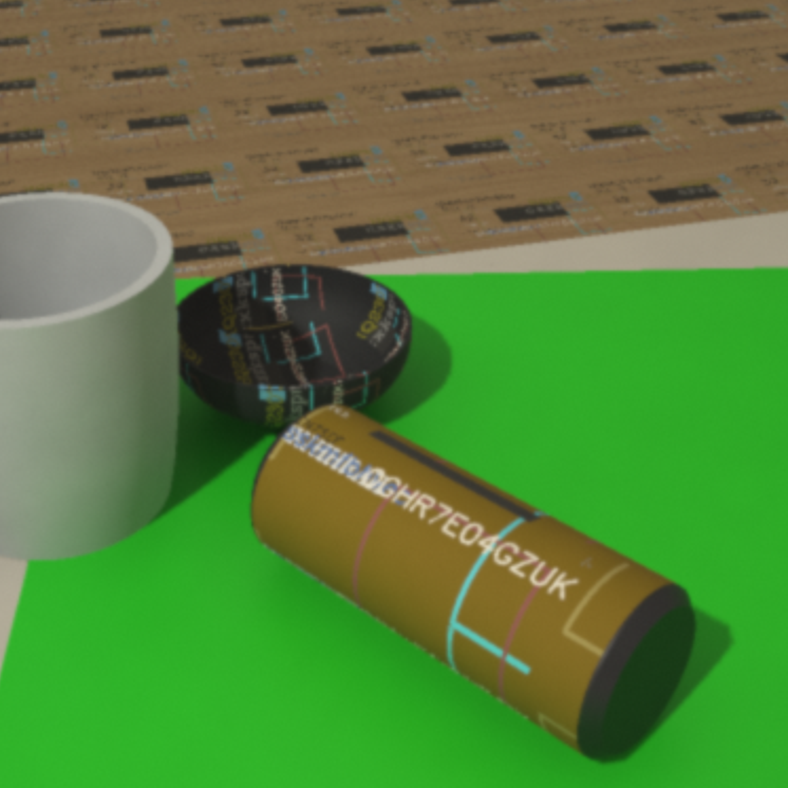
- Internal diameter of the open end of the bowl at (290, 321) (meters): 0.09 m
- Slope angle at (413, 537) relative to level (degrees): 41°
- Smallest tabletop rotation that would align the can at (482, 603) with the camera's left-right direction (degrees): 42°
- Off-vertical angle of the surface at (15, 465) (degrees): 4°
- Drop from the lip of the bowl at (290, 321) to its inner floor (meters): 0.03 m
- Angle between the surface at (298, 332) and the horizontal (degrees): 36°
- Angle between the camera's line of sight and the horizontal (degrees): 34°
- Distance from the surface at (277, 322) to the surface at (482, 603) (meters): 0.21 m
